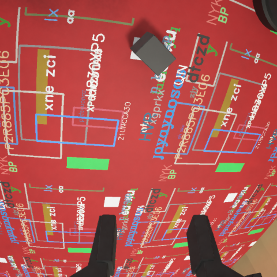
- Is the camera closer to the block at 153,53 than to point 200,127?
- Yep
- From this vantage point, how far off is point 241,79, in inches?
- 10.3 inches
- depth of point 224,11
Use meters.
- 0.210 meters
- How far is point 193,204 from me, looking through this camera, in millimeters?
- 377 millimeters
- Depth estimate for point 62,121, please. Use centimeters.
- 24.5 centimeters
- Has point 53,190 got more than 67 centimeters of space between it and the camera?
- Nope
